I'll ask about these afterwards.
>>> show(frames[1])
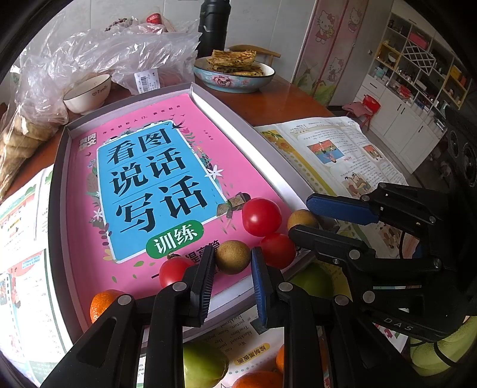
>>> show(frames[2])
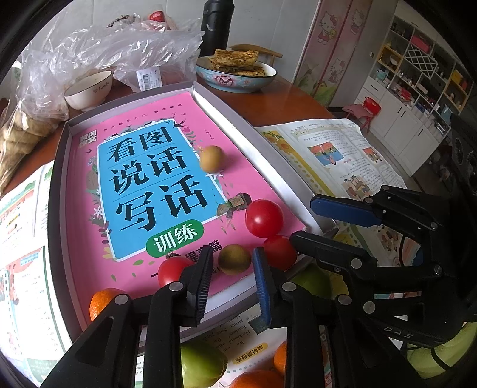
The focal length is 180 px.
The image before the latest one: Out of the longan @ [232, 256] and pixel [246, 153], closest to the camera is the longan @ [232, 256].
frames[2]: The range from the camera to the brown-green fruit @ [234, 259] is 12.5 cm.
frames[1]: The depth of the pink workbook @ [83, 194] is 15.2 cm.
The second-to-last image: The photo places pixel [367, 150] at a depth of 30.2 cm.
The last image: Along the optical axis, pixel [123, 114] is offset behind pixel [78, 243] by 10.3 cm.
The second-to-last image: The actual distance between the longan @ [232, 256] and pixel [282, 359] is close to 8.4 cm.
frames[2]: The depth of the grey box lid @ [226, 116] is 22.3 cm.
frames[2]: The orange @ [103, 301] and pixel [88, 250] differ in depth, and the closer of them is the orange @ [103, 301].
